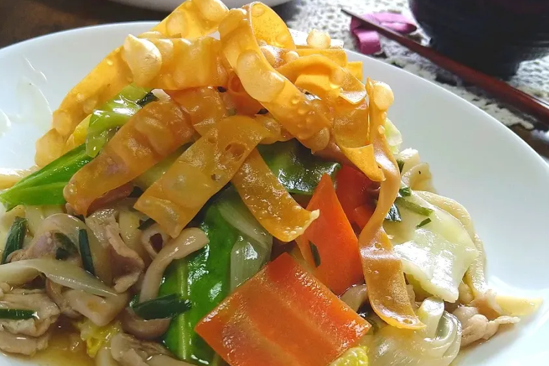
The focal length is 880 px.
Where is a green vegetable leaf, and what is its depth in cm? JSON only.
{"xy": [199, 287], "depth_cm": 27.0}
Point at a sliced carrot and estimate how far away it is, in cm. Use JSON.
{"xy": [281, 330], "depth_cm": 26.2}
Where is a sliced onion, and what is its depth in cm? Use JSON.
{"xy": [45, 268], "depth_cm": 27.3}
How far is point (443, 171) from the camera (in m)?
0.346
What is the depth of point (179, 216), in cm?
26.7
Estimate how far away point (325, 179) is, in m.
0.280
